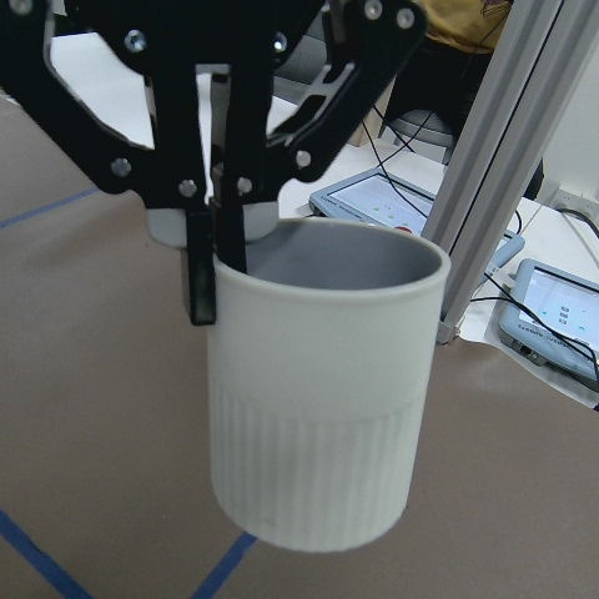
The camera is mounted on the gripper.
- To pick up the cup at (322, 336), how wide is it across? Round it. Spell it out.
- Seven centimetres
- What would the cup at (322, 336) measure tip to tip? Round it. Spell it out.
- Eleven centimetres
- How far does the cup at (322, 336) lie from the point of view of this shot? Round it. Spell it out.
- Sixteen centimetres
